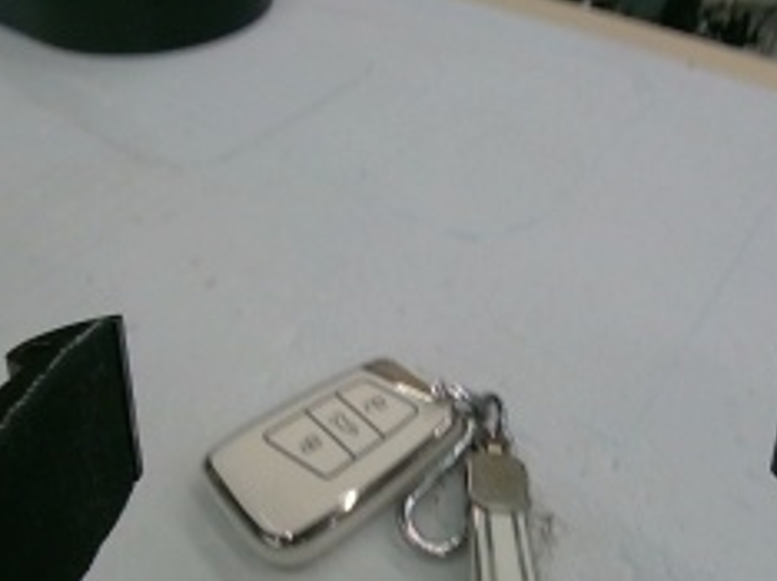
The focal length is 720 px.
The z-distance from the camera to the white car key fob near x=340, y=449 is 19 cm.
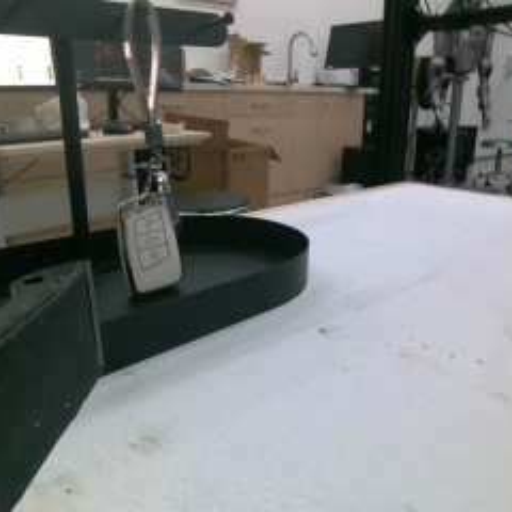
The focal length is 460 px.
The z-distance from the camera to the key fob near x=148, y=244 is 31 cm.
